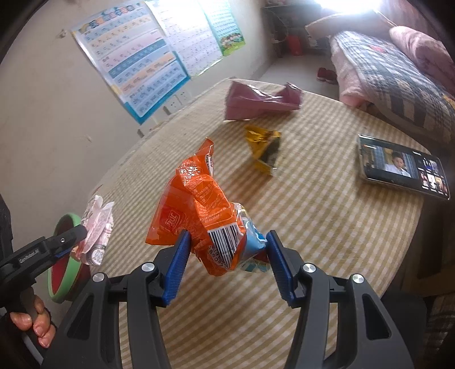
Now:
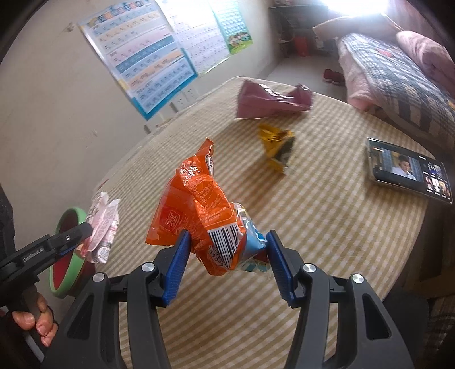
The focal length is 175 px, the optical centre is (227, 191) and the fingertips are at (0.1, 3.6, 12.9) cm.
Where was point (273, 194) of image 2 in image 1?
[260, 196]
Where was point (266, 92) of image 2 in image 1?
[254, 93]
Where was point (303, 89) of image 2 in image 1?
[292, 88]
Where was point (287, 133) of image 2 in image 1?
[273, 133]
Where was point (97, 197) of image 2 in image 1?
[91, 200]
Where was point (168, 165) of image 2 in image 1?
[158, 170]
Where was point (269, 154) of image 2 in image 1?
[255, 156]
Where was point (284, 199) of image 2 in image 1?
[271, 201]
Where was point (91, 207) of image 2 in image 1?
[86, 210]
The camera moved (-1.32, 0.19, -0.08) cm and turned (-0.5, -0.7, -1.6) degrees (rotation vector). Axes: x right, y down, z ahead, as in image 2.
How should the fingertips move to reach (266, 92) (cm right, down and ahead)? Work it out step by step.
In image 1: (254, 93)
Lens distortion: too large to triangulate
Depth ≈ 25.3 cm
Right of the camera ≈ 6.5 cm
Down from the camera ≈ -16.4 cm
From the fingertips = (right, down, depth) − fingertips = (6.5, -16.4, 25.3) − (0.1, 3.6, 12.9) = (6.4, -20.0, 12.4) cm
Between the fingers? no
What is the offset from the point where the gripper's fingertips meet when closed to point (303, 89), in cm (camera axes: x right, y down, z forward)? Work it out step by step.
In image 1: (292, 88)
Lens distortion: too large to triangulate
Depth ≈ 23.9 cm
Right of the camera ≈ 12.9 cm
Down from the camera ≈ -17.2 cm
From the fingertips = (right, down, depth) − fingertips = (12.9, -17.2, 23.9) − (0.1, 3.6, 12.9) = (12.8, -20.8, 11.0) cm
Between the fingers? no
